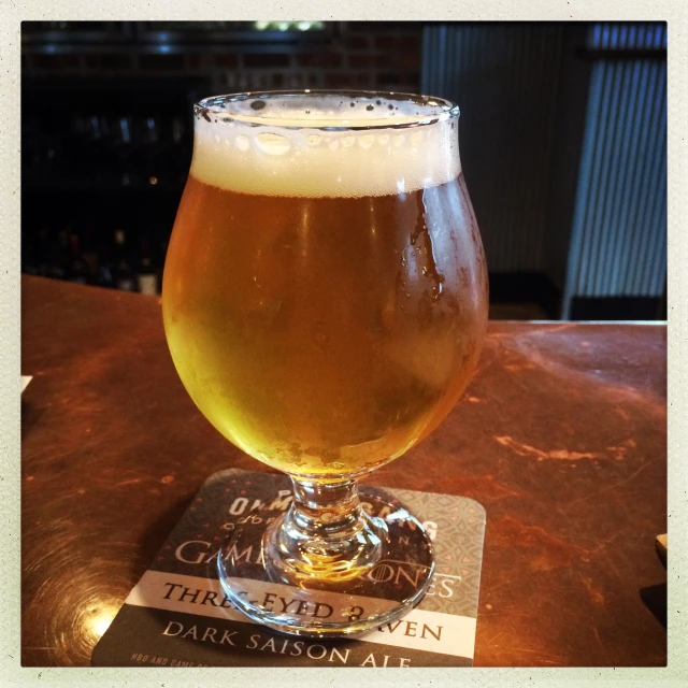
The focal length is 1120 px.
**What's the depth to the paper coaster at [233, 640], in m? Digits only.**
0.318

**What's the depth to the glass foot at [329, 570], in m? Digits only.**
0.349

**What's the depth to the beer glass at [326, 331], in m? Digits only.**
0.294

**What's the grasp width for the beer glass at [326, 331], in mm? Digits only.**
86

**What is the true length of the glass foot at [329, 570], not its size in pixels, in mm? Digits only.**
65

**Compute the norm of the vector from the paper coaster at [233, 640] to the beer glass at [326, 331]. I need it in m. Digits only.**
0.094

